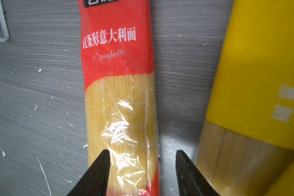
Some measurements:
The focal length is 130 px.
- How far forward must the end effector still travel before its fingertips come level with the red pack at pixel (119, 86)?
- Close to 4.6 cm.
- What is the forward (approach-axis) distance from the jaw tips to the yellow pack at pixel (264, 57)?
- About 2.5 cm along the axis.
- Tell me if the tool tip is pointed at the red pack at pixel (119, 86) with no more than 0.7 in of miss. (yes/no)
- no
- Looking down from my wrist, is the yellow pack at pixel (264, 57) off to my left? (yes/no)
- no
